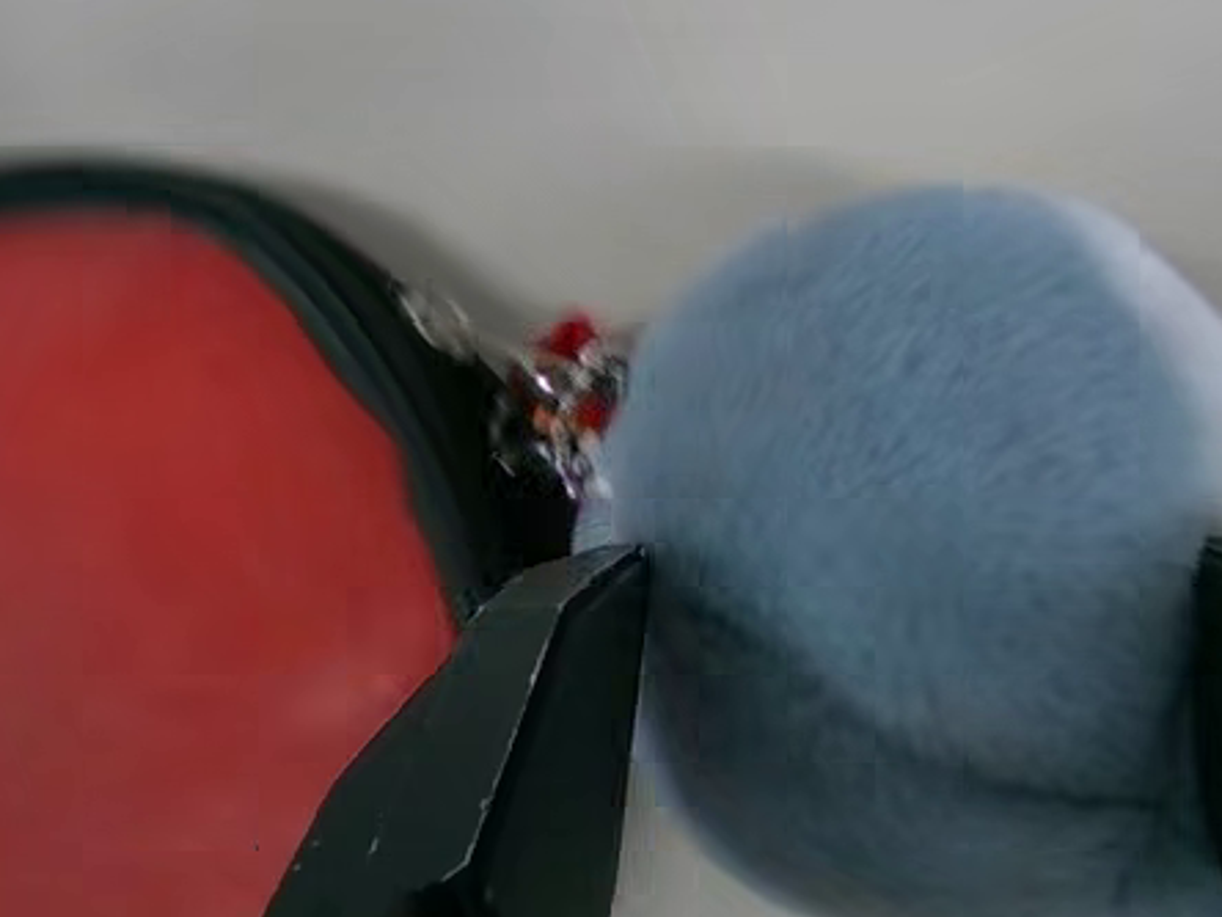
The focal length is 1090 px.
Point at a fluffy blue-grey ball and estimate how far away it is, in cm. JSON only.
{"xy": [926, 563], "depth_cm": 8.8}
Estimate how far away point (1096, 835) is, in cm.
9.0
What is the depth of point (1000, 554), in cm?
8.8
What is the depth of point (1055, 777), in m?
0.089
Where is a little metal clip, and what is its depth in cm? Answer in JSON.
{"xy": [546, 406], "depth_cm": 13.7}
